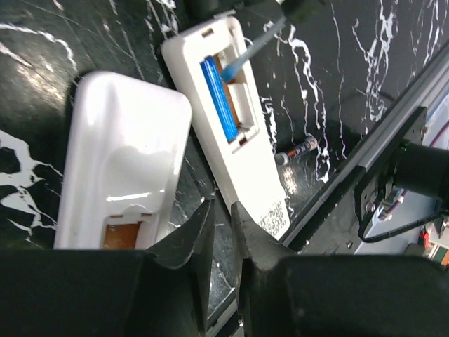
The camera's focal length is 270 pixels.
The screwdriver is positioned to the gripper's right.
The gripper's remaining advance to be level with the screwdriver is 2.8 cm.
